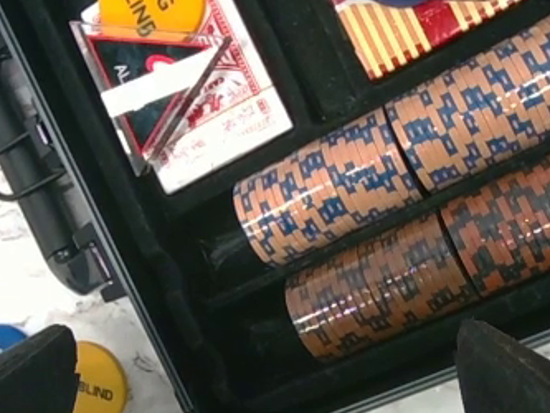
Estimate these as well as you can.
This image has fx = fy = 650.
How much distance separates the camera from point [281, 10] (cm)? 28.2 cm or so.
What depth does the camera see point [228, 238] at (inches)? That's 11.9 in.
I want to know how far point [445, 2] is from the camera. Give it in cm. Around 24.7 cm.
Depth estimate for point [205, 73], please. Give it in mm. It's roughly 274 mm from the lens.
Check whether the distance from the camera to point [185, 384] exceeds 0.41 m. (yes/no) No.
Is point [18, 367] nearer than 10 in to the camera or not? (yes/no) Yes.
